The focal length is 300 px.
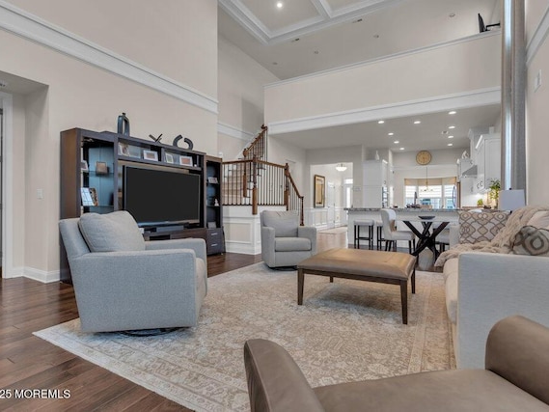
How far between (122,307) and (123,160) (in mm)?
2934

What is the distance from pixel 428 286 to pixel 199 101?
16.9 ft

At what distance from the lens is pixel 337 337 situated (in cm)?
212

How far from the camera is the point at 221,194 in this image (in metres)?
6.06

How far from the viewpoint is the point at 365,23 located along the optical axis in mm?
7748

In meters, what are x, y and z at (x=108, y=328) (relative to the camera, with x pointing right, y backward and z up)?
(-1.15, -2.10, -0.85)

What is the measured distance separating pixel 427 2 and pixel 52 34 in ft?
25.1

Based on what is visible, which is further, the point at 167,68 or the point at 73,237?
the point at 167,68

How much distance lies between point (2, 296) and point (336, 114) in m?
6.45

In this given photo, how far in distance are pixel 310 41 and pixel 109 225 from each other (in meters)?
8.30

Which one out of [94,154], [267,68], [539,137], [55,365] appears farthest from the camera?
[267,68]

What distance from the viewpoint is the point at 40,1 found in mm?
3668

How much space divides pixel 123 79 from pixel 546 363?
5442 millimetres

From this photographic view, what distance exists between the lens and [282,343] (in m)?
2.03

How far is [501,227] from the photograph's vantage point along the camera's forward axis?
3560 millimetres

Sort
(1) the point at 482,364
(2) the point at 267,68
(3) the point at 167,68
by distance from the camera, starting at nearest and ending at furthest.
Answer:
(1) the point at 482,364
(3) the point at 167,68
(2) the point at 267,68

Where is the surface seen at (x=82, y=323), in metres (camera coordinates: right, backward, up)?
(-1.32, -2.10, -0.81)

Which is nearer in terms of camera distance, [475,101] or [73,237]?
[73,237]

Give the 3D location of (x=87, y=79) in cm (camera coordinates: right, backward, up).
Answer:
(-256, -417, 173)

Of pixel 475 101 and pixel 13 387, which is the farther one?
pixel 475 101

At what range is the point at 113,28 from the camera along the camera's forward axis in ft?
14.6

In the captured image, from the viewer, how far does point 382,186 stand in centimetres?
915

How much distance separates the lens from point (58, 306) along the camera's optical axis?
289 cm
